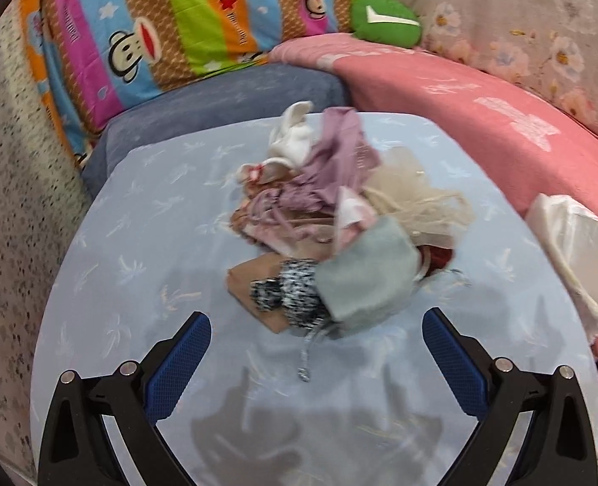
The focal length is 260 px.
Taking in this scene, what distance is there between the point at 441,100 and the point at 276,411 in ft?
2.000

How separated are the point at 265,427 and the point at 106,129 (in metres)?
0.923

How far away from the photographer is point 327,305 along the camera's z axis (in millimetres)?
164

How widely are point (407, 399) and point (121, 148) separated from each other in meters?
0.689

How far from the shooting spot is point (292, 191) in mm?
218

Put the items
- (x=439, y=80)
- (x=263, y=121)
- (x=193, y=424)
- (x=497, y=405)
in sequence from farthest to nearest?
(x=439, y=80) → (x=263, y=121) → (x=193, y=424) → (x=497, y=405)

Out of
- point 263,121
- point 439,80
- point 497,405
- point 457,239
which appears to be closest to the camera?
point 497,405

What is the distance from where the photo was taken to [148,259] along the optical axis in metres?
0.262

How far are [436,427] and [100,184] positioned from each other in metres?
0.984

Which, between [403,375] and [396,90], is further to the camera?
[396,90]

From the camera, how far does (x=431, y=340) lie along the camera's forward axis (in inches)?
3.79

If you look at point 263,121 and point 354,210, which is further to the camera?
point 263,121

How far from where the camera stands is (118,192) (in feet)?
1.192

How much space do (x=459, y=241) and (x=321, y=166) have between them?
17.2cm

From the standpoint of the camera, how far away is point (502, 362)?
0.194 feet

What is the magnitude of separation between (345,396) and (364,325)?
0.060m

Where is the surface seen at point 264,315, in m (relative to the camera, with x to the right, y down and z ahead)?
(-0.028, 0.058, 0.201)

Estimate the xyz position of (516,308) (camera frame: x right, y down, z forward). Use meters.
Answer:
(0.215, 0.067, 0.184)

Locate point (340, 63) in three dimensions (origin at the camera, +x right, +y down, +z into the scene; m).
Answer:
(0.116, -0.547, 0.647)

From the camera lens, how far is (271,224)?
0.766ft

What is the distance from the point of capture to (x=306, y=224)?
0.215 metres

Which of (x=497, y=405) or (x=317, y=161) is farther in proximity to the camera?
(x=317, y=161)

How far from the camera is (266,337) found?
7.88 inches
